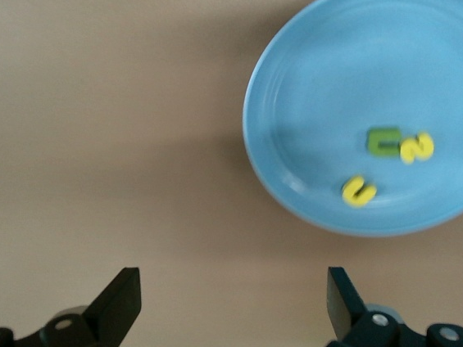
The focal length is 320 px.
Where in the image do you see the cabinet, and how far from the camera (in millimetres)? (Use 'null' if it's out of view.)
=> null
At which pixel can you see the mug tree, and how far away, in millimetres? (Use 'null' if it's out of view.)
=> null
